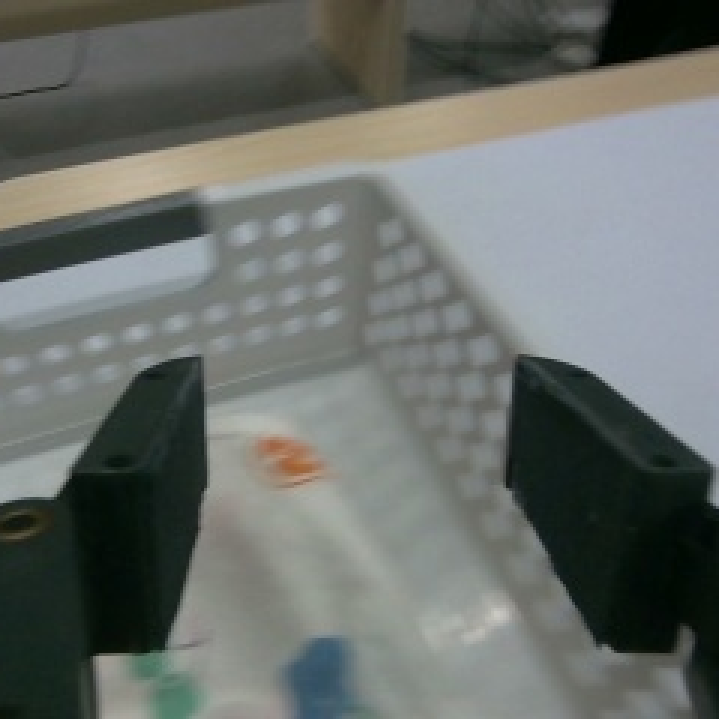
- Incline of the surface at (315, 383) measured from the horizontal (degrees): 7
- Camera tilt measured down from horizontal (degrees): 47
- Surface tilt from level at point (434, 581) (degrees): 0
